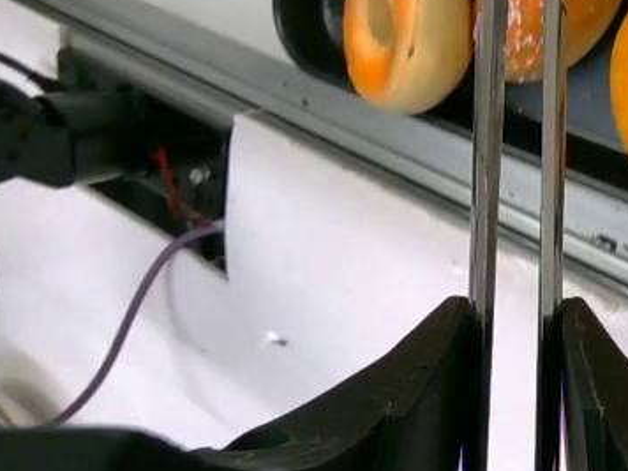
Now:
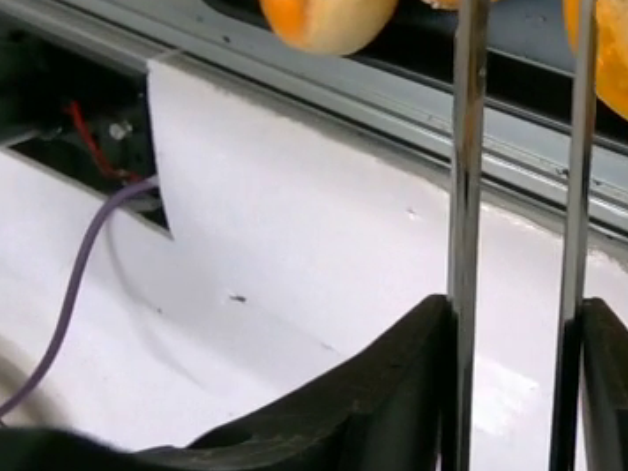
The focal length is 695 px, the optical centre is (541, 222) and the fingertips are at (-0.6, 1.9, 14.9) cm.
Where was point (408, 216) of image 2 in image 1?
[450, 267]
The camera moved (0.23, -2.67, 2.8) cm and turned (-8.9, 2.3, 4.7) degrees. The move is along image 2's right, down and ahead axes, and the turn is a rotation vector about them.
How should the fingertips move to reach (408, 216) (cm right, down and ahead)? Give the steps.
Same point in image 1: (450, 267)
Lens distortion: small
With the camera's turn undone = (450, 267) rotated by (8.9, -2.3, -4.7) degrees = (421, 167)
Disparity in y = 167 - 216 = -49 px
Pixels from centre = 167 - 222 = -55 px
Depth = (focal length · move down - pixels from centre · move ahead) / disparity = (695 · (-2.67) - (-55) · 2.8) / (-49) = (-1855.65 - (-154)) / (-49) = -1701.65 / (-49) = 34.7 cm
Right of the camera = (x - centre x) · depth / focal length = (408 - 541) · 34.7 / 695 = -6.6 cm
Down from the camera = (y - centre y) · depth / focal length = (216 - 222) · 34.7 / 695 = -0.3 cm
Offset = (right, down, depth) - fingertips = (-6.6, -0.3, 34.7) - (-0.6, 1.9, 14.9) = (-6.0, -2.2, 19.8) cm
Between the fingers? no
